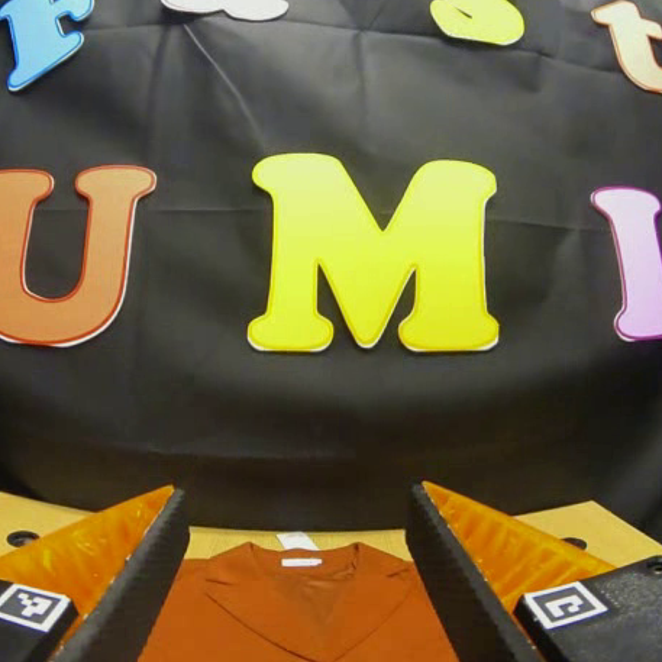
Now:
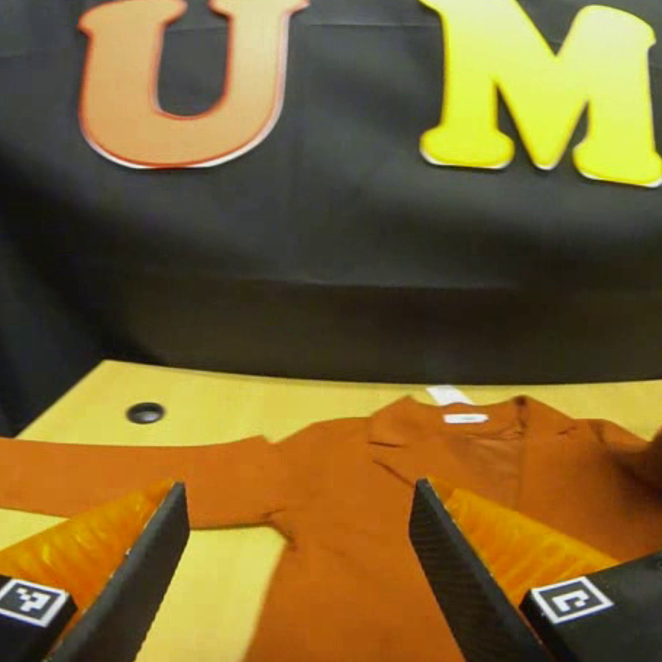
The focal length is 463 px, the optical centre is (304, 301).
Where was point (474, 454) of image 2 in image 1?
[301, 593]
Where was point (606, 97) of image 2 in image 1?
[434, 265]
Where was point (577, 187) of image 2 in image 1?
[402, 361]
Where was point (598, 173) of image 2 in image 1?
[424, 344]
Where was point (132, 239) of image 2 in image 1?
[8, 399]
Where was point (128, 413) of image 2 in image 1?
[8, 537]
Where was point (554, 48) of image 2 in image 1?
[381, 221]
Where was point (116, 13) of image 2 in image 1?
out of view
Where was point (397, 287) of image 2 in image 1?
[229, 456]
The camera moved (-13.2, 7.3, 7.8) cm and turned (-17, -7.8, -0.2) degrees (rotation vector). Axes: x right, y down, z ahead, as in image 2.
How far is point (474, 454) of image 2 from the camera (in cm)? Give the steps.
Same point in image 1: (301, 593)
Lens distortion: too large to triangulate
Depth by eye ≈ 47.9 cm
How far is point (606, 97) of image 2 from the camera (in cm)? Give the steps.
Same point in image 1: (434, 265)
Lens distortion: too large to triangulate
Depth by eye ≈ 44.4 cm
